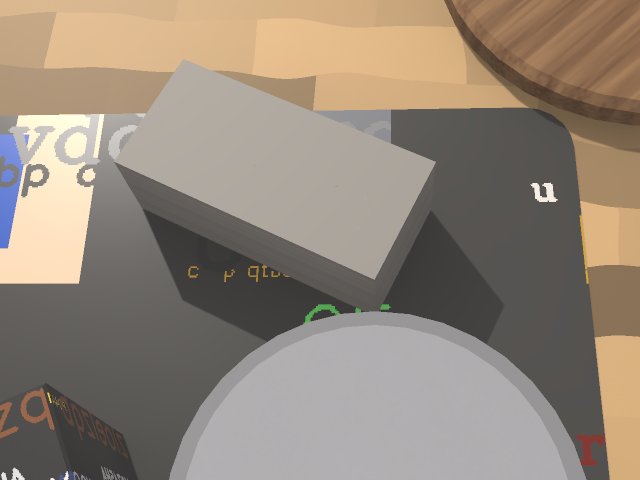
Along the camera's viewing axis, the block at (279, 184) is 10.1 inches out.
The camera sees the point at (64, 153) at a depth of 12.0 inches.
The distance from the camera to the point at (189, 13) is 12.8 inches.
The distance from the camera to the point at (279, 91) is 12.2 inches.
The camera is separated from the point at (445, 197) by 11.3 inches.
